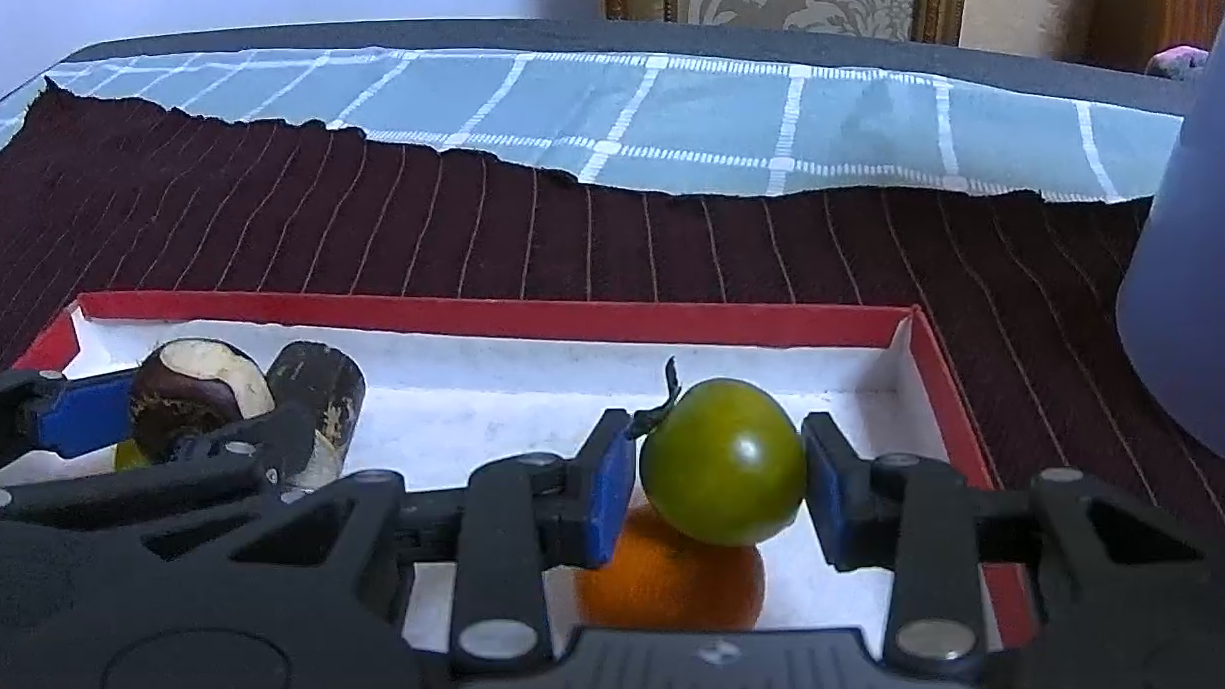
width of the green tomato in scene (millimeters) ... 29
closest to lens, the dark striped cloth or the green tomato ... green tomato
